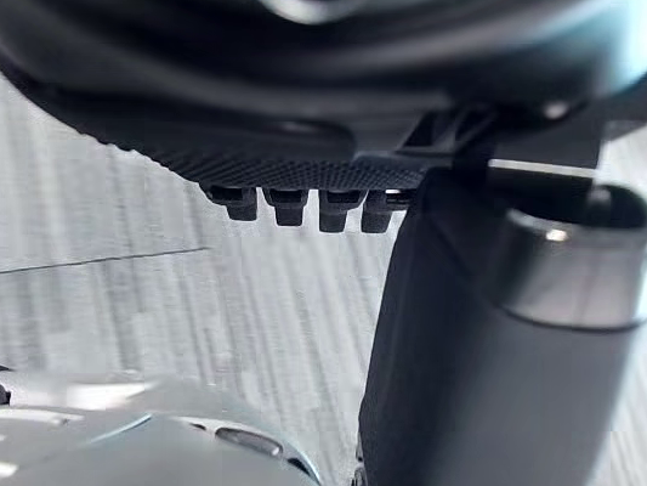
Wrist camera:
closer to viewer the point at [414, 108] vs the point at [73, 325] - The point at [414, 108]
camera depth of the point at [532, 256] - 3.8 cm
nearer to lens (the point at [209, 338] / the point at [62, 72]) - The point at [62, 72]
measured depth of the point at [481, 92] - 4.6 cm
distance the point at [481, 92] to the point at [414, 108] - 0.8 cm
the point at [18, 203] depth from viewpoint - 51.7 cm
